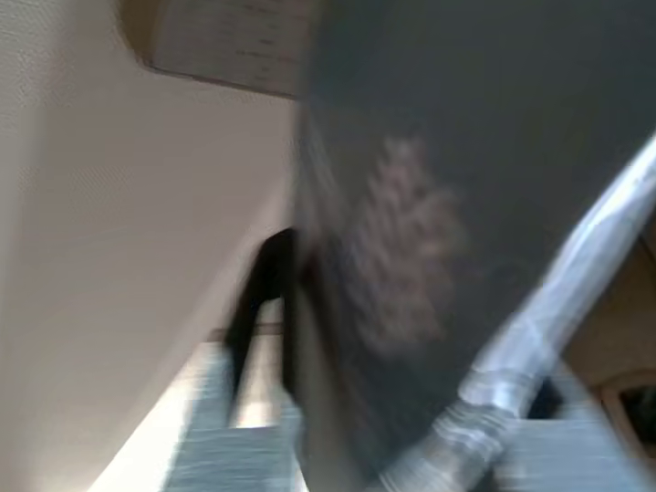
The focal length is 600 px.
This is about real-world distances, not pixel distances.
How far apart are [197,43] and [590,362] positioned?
1583mm

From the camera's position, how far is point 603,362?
1577 millimetres

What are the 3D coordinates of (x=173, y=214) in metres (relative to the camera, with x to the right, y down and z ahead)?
(-0.074, -0.015, 0.280)

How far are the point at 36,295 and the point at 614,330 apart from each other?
5.518 ft

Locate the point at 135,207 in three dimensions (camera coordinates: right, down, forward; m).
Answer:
(-0.088, -0.017, 0.268)

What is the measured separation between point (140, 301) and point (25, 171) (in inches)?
5.16

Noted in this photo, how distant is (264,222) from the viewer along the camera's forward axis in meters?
0.31

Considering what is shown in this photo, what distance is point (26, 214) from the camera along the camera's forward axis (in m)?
0.25

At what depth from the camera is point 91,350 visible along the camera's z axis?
1.266 feet

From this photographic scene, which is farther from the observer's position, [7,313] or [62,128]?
[7,313]

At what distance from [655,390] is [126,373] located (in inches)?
42.18

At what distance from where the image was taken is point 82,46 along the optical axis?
189 mm

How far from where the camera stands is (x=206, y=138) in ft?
0.79

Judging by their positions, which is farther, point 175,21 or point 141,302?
point 141,302

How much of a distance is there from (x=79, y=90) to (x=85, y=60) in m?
0.01

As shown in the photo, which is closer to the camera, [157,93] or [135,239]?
[157,93]

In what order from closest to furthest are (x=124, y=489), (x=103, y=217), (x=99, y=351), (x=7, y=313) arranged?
(x=103, y=217) → (x=7, y=313) → (x=99, y=351) → (x=124, y=489)

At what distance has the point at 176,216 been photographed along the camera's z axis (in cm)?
28.3

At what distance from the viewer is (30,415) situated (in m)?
0.46

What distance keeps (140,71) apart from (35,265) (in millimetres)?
134

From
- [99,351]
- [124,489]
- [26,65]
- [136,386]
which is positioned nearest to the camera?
[26,65]

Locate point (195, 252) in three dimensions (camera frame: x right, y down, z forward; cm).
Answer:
(-7.1, 0.4, 31.5)

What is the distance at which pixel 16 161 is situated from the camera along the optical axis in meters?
0.22
